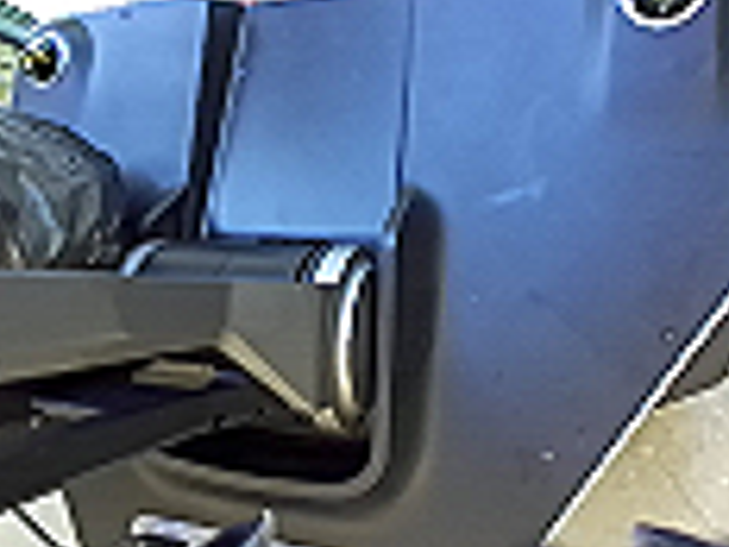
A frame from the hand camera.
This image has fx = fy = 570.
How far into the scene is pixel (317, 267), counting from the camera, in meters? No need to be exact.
Maybe 0.34 m.
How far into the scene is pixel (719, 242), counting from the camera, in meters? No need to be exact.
Maybe 0.35 m.
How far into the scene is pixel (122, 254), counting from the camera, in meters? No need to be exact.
Maybe 0.45 m.
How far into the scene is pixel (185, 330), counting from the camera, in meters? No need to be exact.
Maybe 0.23 m.
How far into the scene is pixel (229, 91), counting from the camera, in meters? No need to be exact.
Maybe 0.52 m.
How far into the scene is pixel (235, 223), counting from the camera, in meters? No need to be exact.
Maybe 0.49 m.
